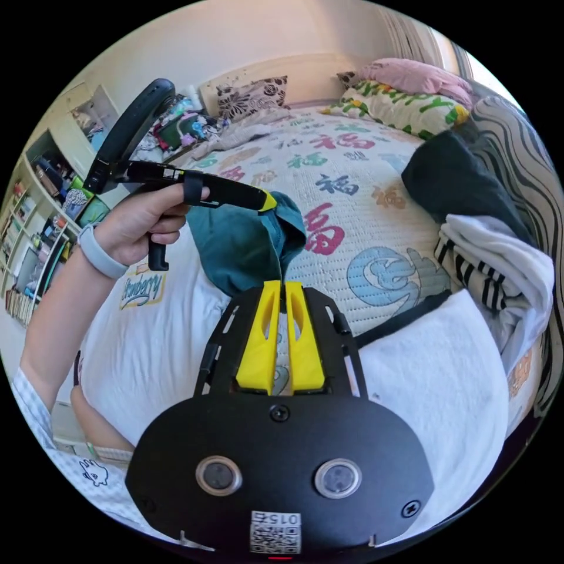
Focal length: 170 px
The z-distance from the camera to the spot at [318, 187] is 26.2 cm.
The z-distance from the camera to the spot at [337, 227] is 21.4 cm.
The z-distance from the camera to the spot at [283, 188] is 28.6 cm.
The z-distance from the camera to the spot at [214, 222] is 28.7 cm.
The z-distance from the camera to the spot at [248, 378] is 6.1 cm.
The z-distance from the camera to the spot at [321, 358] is 6.7 cm.
